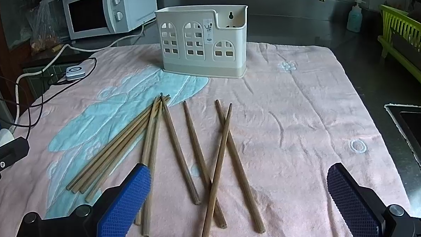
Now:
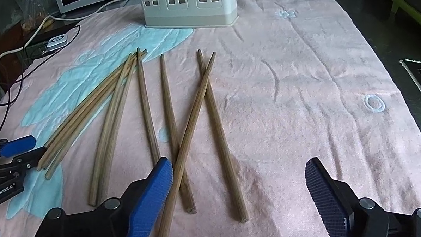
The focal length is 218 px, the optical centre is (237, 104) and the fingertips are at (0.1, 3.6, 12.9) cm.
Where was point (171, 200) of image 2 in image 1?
[209, 220]
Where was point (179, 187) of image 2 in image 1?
[213, 210]
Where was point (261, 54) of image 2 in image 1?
[268, 106]
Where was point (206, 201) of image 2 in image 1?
[234, 219]
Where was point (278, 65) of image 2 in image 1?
[282, 117]
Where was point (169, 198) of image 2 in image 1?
[207, 219]
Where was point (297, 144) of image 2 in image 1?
[297, 179]
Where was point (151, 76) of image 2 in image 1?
[178, 120]
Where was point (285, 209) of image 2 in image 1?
[291, 223]
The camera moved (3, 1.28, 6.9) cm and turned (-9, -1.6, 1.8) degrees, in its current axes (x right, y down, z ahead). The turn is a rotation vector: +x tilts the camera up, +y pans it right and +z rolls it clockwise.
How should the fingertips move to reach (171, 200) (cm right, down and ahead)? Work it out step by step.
In image 1: (209, 220)
Lens distortion: large, but it mostly cancels out here
With the camera's turn undone = (209, 220) rotated by (9, 1.6, -1.8) degrees = (220, 180)
Shift in x = 220 - 171 = 49 px
Pixels from centre = 220 - 237 = -17 px
Depth = (focal length * move right - pixels from centre * move ahead) / shift = (218 * 3 - (-17) * 6.9) / 49 = (654 - (-117.3)) / 49 = 771.3 / 49 = 15.7 cm
Right of the camera ≈ -5.2 cm
Down from the camera ≈ 7.7 cm
From the fingertips = (right, down, depth) - fingertips = (-5.2, 7.7, 15.7) - (0.1, 3.6, 12.9) = (-5.3, 4.1, 2.8) cm
Between the fingers? no
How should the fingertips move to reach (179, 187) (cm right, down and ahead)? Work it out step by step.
In image 1: (213, 210)
Lens distortion: large, but it mostly cancels out here
With the camera's turn undone = (213, 210) rotated by (9, 1.6, -1.8) degrees = (223, 171)
Shift in x = 223 - 179 = 44 px
Pixels from centre = 223 - 237 = -14 px
Depth = (focal length * move right - pixels from centre * move ahead) / shift = (218 * 3 - (-14) * 6.9) / 44 = (654 - (-96.6)) / 44 = 750.6 / 44 = 17.1 cm
Right of the camera ≈ -4.9 cm
Down from the camera ≈ 7.1 cm
From the fingertips = (right, down, depth) - fingertips = (-4.9, 7.1, 17.1) - (0.1, 3.6, 12.9) = (-5.0, 3.5, 4.2) cm
Between the fingers? no
